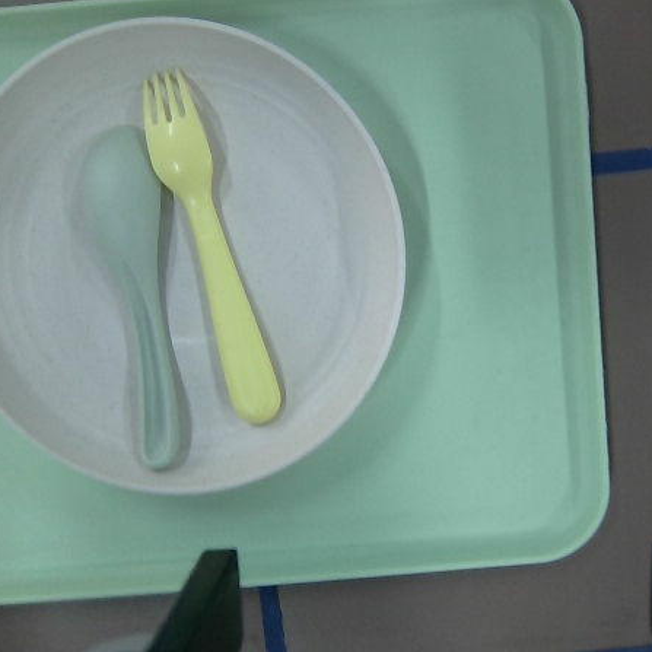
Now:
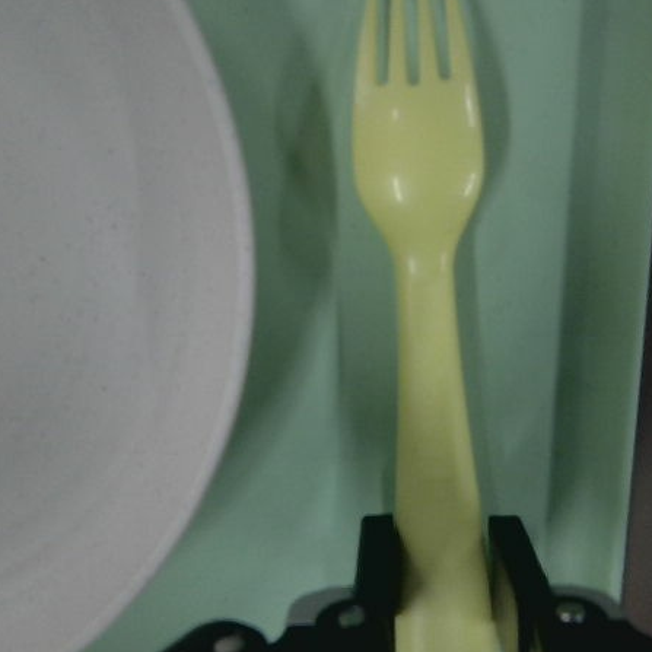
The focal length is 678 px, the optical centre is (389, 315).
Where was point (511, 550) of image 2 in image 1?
on the gripper
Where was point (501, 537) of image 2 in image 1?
on the gripper
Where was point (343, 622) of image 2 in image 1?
on the gripper
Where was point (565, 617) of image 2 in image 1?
on the gripper
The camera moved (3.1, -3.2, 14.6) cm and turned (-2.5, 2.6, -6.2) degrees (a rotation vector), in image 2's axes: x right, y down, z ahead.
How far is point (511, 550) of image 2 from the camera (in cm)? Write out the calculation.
Match in image 1: it moves with the camera, so can't triangulate
Estimated depth: about 14.0 cm
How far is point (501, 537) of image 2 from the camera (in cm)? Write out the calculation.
Match in image 1: it moves with the camera, so can't triangulate
Estimated depth: about 14.6 cm
